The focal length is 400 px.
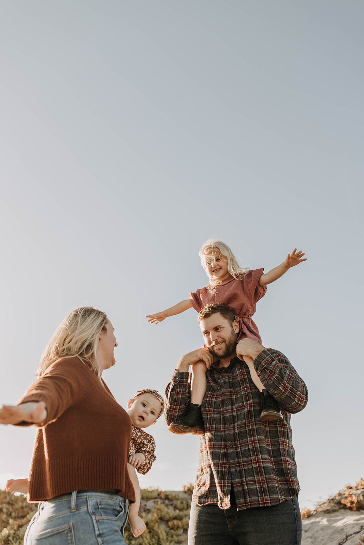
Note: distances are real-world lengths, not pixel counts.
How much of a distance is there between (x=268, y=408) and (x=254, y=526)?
3.05 ft

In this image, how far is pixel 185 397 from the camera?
163 inches

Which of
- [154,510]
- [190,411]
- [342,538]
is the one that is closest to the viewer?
[190,411]

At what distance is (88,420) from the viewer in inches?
99.5

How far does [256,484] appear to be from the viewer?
3373mm

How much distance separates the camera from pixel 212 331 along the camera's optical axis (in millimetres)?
4547

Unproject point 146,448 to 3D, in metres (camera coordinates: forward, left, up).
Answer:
(4.35, 0.39, -1.90)

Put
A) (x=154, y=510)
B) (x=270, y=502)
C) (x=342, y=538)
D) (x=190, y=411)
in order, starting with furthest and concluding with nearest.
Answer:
(x=154, y=510) > (x=342, y=538) > (x=190, y=411) > (x=270, y=502)

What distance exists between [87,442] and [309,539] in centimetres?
811

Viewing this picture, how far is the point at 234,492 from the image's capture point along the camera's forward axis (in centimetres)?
344

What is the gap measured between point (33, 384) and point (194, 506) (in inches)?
91.4

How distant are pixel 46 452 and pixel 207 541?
186 cm

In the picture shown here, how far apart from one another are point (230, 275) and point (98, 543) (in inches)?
155

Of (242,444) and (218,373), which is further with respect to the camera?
(218,373)

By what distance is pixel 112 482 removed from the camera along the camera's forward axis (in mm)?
2420

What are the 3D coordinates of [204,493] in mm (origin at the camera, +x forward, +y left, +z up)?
(3596, -204, -1973)

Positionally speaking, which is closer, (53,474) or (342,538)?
(53,474)

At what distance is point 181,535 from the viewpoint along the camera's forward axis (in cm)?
991

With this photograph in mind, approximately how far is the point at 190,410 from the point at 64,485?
1940 millimetres

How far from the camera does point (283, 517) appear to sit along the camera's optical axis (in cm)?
324

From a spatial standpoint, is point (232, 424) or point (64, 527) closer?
point (64, 527)

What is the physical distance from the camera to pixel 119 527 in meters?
2.46

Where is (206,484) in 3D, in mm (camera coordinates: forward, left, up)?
(3613, -223, -1903)
